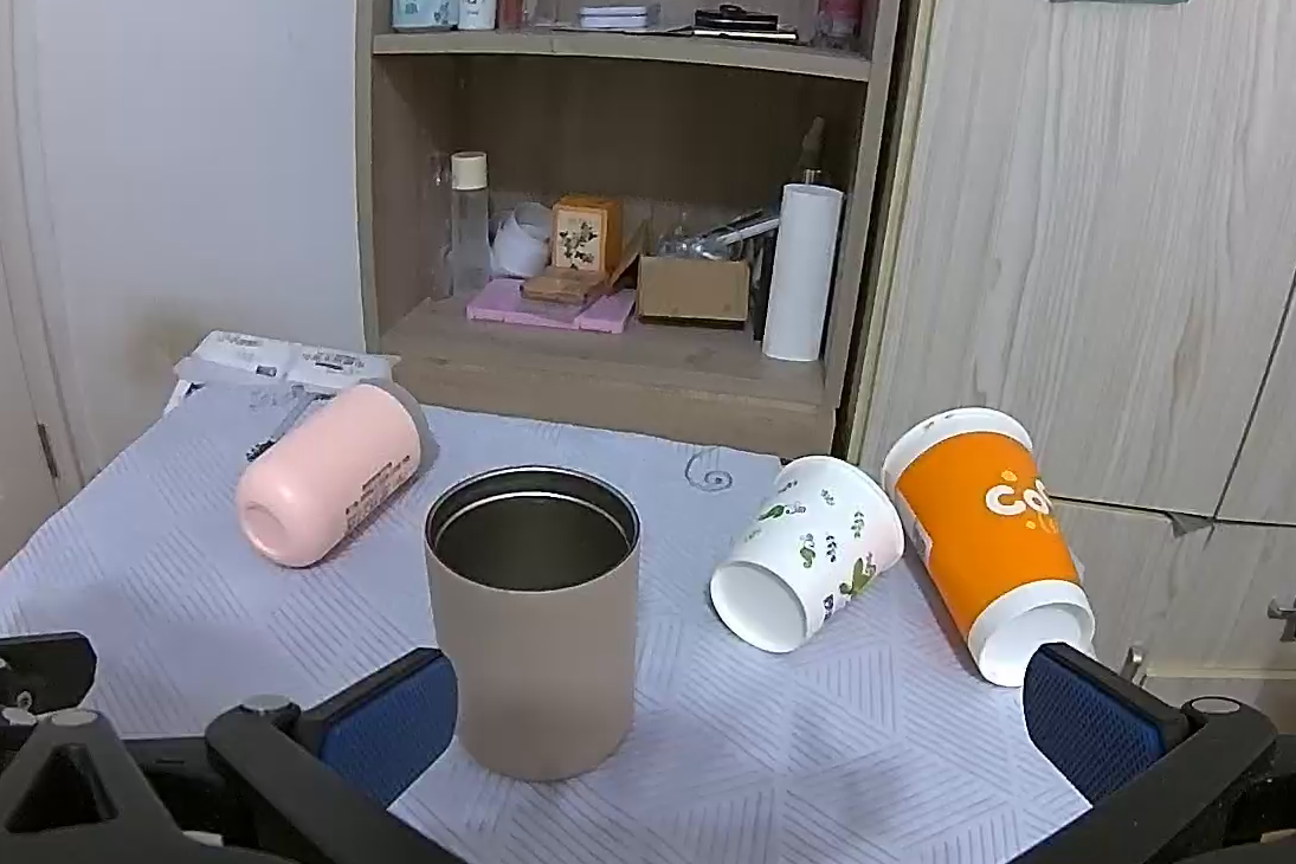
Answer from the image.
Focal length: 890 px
In a mirror-image copy of this picture, where would the taupe metal cup located at (534, 618) be relative to the wardrobe located at (1224, 167): left or right? Format: JSON
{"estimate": "right"}
Applying a synthetic depth-of-field filter focused right near the lens, which would lose more detail, the taupe metal cup located at (534, 618) or the wardrobe located at (1224, 167)? Format: JSON
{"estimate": "the wardrobe"}
In a y-up frame laid over the photo, is the y component of the offset vector from the wardrobe located at (1224, 167) toward the taupe metal cup located at (534, 618) negative or positive? Format: JSON
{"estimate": "negative"}
Were the two exactly the same model, which would appear bigger in this gripper's view, the wardrobe located at (1224, 167) or the pink cup located at (333, 490)? Format: JSON
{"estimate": "the pink cup"}
Suppose the pink cup located at (333, 490) and the orange paper cup located at (990, 537) swapped spots. In the image, which side of the pink cup located at (333, 490) would the orange paper cup located at (990, 537) then be on: right or left? Format: JSON
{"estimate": "left"}
Which side of the wardrobe located at (1224, 167), right or left, should a spoon go if it must sit between the wardrobe located at (1224, 167) and the white floral paper cup located at (806, 553) in the picture? Format: JSON
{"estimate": "left"}
